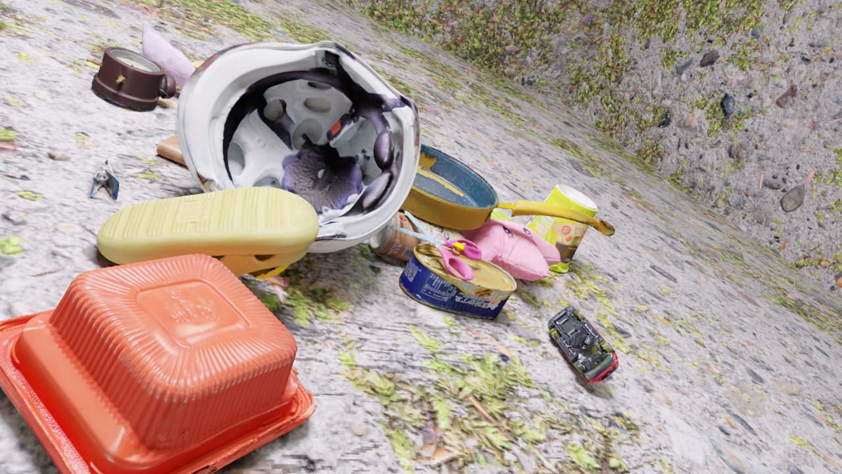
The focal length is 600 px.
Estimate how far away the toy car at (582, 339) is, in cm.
75.5
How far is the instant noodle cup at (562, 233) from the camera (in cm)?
102.9
